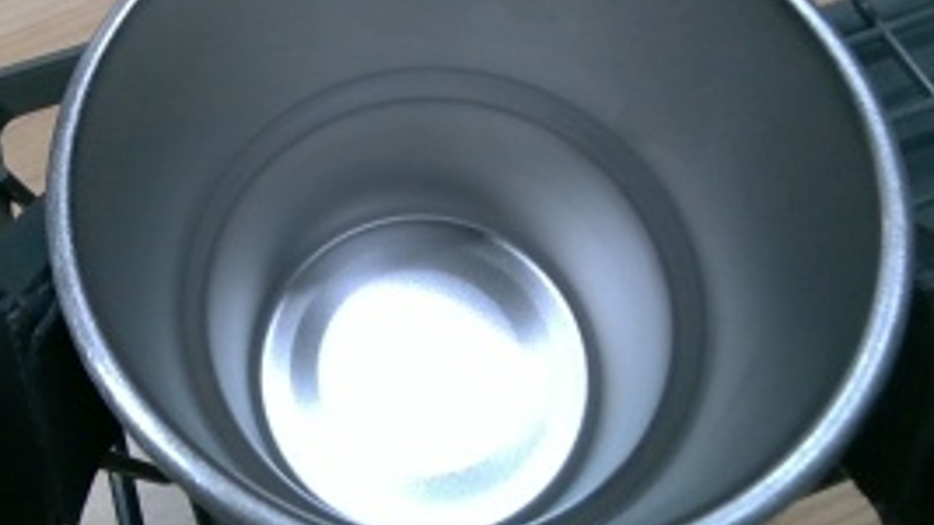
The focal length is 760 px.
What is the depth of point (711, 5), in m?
0.075
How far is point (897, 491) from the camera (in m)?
0.070
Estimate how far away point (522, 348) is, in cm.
12.7
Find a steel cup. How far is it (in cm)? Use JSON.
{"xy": [463, 229], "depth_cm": 13.2}
